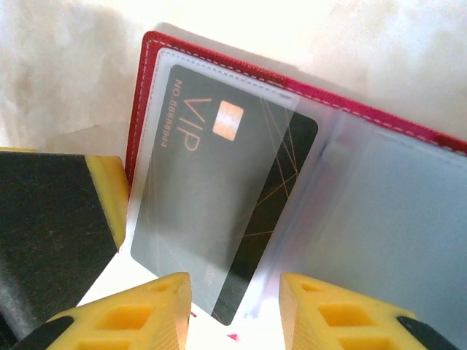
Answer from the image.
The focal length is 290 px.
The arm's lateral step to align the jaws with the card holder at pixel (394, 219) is 4.7 centimeters right.
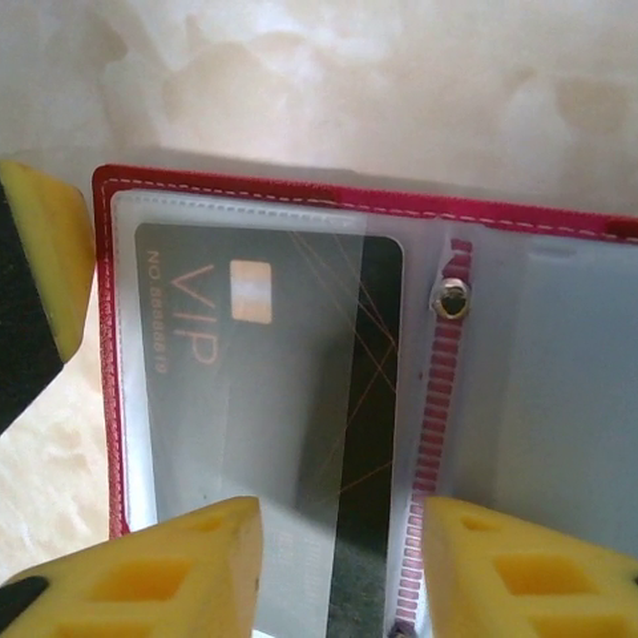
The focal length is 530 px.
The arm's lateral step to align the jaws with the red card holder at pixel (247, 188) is 1.8 centimeters left.
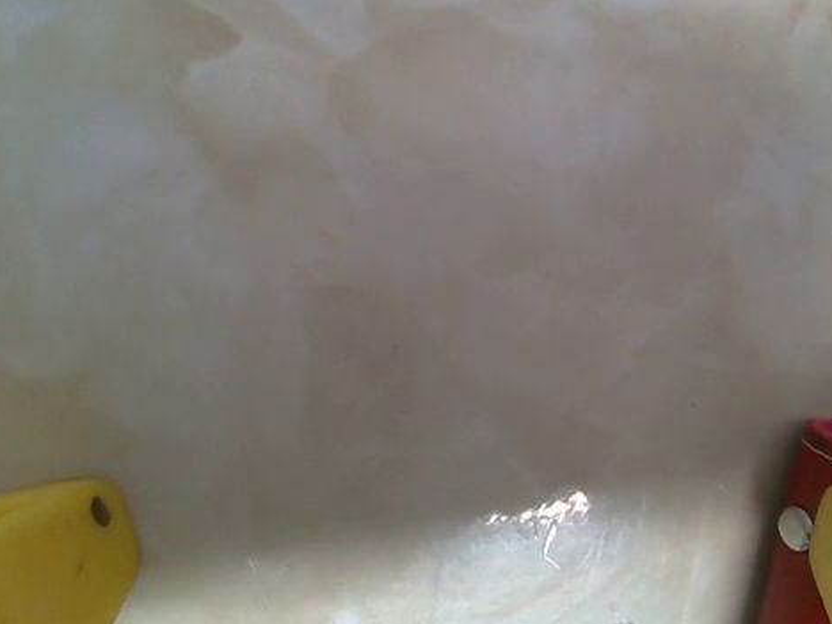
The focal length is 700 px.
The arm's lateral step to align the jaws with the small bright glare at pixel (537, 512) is 1.0 centimeters right.
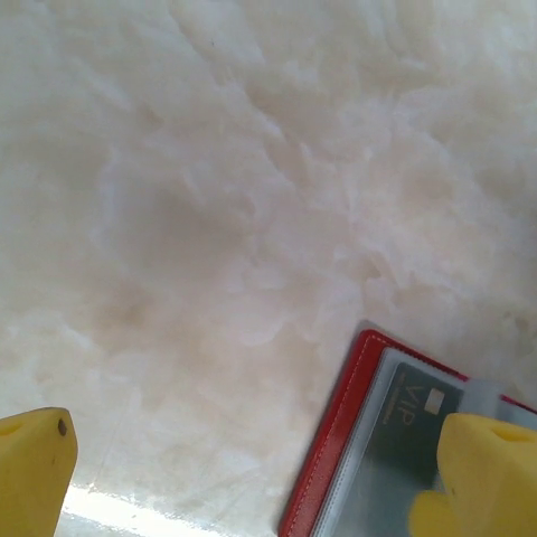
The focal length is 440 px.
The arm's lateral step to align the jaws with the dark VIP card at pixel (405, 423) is 6.9 centimeters right.
